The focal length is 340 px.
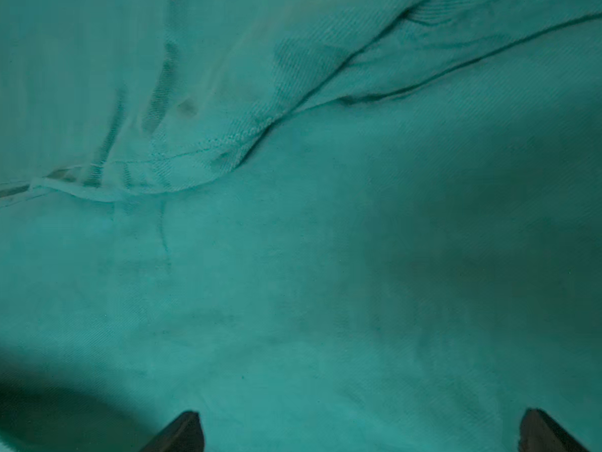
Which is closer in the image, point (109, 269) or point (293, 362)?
point (293, 362)

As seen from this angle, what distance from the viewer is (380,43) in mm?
140

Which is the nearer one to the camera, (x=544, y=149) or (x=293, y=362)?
(x=544, y=149)

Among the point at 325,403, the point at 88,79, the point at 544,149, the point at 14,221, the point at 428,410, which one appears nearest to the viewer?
the point at 544,149

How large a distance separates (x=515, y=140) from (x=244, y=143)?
12.7 cm

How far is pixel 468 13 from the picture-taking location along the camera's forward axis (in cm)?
12.3

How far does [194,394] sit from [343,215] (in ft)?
0.473

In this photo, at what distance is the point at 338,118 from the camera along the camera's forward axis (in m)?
0.169

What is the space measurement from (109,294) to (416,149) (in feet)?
0.771

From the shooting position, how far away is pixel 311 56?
0.140 m

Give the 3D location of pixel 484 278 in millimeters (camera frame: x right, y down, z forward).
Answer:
(77, 21, 131)

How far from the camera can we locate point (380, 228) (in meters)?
0.157

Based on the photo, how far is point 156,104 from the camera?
23.5cm

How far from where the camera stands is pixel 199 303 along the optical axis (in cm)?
22.0

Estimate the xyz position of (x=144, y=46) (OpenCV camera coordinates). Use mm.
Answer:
(-106, -117, 262)

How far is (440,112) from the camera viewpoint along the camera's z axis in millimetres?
141

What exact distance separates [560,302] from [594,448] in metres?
0.052

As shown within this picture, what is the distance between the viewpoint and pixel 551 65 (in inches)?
4.60

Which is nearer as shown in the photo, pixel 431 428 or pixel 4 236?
pixel 431 428

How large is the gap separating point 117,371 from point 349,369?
0.188 meters

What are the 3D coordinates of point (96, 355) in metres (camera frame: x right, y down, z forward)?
(-0.147, 0.090, 0.277)

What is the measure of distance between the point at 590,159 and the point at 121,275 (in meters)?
0.283

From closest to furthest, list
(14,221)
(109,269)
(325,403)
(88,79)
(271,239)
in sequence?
(325,403) → (271,239) → (109,269) → (88,79) → (14,221)
